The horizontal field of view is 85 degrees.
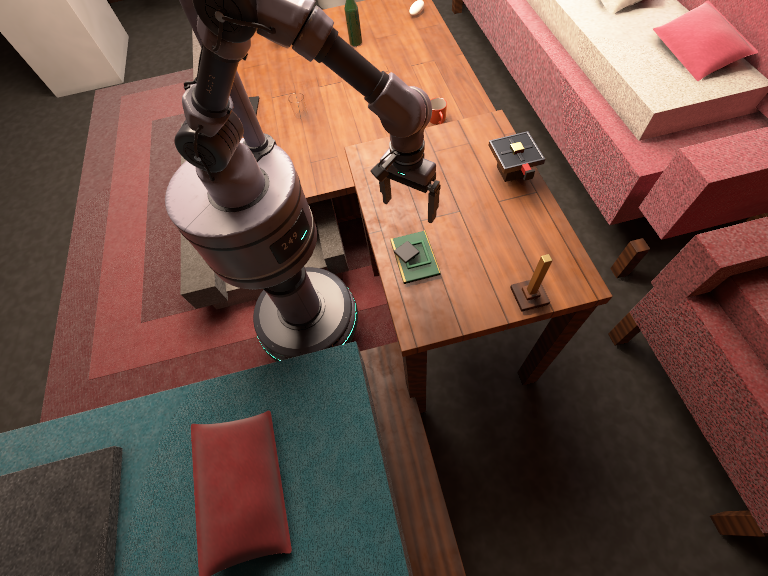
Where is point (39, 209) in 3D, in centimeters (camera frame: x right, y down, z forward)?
(-204.7, -46.7, 248.7)

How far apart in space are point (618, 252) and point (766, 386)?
95.6 cm

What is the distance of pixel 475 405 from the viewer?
1.728m

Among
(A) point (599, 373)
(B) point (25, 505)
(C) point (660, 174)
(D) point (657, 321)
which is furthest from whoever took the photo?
(A) point (599, 373)

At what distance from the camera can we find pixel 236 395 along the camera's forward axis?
1315mm

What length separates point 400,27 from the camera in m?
2.291

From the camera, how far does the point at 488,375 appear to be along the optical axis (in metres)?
1.784

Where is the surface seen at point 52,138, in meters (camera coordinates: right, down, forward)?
(-2.219, -1.001, 2.800)

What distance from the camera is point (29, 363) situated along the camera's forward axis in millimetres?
1993

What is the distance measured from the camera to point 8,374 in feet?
6.475

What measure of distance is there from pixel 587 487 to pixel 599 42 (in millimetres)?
1808

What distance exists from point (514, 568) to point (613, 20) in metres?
2.263

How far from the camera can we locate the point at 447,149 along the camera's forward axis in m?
1.371

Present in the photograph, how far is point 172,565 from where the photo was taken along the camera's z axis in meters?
1.104

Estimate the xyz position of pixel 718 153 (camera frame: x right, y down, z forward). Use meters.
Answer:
(1.076, -0.433, 1.346)

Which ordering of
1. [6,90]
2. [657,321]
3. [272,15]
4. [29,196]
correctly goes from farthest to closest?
[6,90], [29,196], [657,321], [272,15]

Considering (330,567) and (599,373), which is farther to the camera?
(599,373)

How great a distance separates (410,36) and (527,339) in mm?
1697

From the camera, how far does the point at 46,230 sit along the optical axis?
2.400 metres

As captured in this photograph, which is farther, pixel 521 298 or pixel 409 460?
pixel 409 460

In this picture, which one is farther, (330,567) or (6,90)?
(6,90)

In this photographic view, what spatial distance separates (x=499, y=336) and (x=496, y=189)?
2.638 ft
